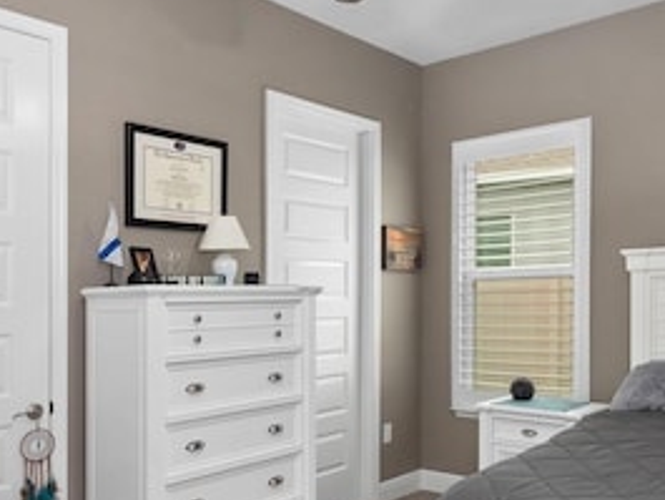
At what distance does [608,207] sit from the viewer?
384cm

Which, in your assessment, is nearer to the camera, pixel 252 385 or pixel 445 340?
pixel 252 385

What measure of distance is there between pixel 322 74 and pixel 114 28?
1.24 metres

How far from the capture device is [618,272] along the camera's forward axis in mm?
3780

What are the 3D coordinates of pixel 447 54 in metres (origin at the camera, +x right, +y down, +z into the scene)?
(0.73, -1.19, 4.52)

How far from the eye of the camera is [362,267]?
4.33 m

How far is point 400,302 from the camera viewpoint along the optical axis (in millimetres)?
4513

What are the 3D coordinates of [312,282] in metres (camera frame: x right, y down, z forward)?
(-0.09, 0.19, 4.07)

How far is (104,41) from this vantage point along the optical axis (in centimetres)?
307

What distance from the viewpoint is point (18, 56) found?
2806mm

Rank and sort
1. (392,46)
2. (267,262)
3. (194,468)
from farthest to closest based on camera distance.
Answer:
(392,46), (267,262), (194,468)

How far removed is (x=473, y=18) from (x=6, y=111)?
7.83ft

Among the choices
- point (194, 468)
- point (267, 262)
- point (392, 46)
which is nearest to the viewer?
point (194, 468)

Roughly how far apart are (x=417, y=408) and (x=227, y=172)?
205 centimetres

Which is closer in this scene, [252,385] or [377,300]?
[252,385]

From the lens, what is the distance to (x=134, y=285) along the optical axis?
2.93 metres

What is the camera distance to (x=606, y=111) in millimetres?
3876

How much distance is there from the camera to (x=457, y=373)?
447 centimetres

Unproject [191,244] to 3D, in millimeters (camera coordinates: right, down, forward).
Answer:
(-613, -15, 3353)

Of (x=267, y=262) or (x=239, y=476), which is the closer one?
(x=239, y=476)

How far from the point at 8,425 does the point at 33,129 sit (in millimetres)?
1082

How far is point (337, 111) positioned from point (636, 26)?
5.38 ft

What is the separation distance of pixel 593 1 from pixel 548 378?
2.03m
